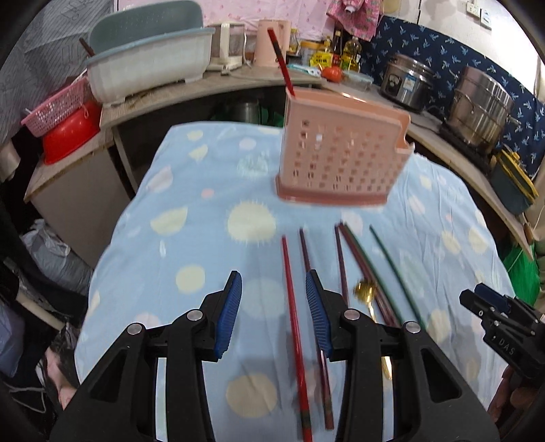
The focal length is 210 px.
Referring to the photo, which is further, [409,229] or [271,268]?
[409,229]

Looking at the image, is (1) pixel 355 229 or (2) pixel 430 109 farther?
(2) pixel 430 109

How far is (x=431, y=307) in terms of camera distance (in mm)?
200

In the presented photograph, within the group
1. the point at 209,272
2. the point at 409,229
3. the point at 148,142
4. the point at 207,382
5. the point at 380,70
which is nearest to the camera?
the point at 207,382

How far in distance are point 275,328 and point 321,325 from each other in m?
0.121

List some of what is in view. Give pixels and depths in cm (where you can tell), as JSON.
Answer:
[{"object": "red chopstick", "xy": [293, 306], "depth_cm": 20.0}, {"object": "blue spotted cloth", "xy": [191, 245], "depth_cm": 23.0}, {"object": "red bowl", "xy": [68, 136]}, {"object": "pink perforated utensil caddy", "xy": [341, 156], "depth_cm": 23.8}, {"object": "gold spoon", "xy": [364, 291], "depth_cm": 20.7}, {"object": "pale blue dish tub", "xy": [146, 65], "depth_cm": 37.2}]

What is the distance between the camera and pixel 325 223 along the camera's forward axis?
0.275m

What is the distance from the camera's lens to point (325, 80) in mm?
707

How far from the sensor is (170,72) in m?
0.445

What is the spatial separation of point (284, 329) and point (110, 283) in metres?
0.205

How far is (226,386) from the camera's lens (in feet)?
0.467

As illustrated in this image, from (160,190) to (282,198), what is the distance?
18.4 centimetres

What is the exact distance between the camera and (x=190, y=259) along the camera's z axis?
0.218 m

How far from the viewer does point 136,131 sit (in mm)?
582

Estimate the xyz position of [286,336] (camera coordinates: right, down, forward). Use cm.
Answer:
(1.3, 11.2, 18.1)

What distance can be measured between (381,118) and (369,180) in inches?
3.84

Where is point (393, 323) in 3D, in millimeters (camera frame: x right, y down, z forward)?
(136, 115, 187)

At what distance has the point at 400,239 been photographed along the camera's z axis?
267 mm
